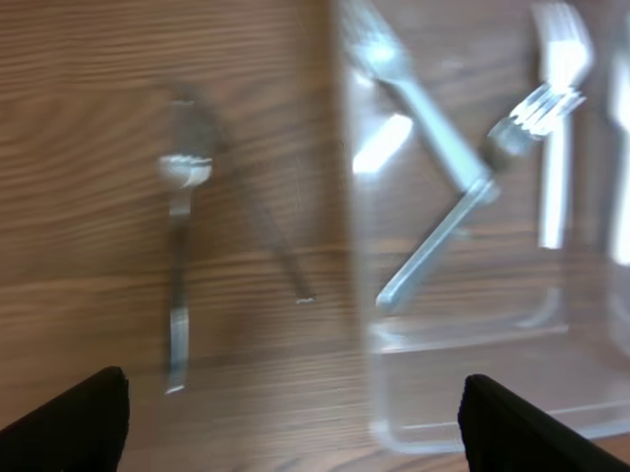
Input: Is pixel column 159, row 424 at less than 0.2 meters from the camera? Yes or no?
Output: No
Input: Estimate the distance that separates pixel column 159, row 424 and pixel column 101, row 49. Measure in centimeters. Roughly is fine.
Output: 27
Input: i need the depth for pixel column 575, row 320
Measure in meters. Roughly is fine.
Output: 0.34
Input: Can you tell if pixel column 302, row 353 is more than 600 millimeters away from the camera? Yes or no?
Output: No
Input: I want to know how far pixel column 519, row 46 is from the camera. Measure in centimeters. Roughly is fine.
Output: 30
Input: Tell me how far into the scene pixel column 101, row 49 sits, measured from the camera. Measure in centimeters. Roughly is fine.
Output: 28
